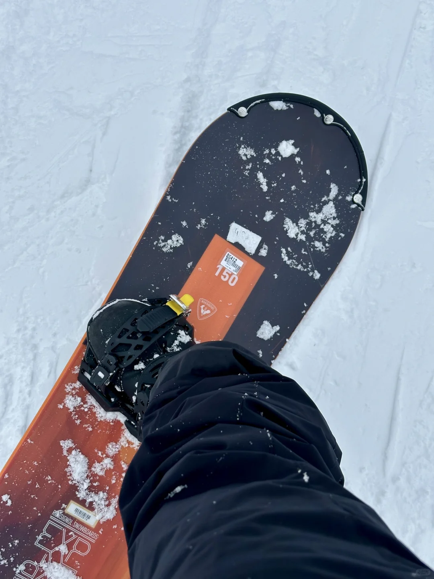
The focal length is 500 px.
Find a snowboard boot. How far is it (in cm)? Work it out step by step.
Position in the image: (132, 351)
Opposite edges: (102, 407), (170, 294)
Apparent size = √((170 − 102)² + (407 − 294)²) = 132 px
Actual size ≈ 18.5 cm
Distance from the camera = focal length × actual size / apparent size = 500 × 18.5 / 132 = 70.1 cm
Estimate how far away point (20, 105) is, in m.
0.819
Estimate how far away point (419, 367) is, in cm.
77.9
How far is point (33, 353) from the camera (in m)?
0.776
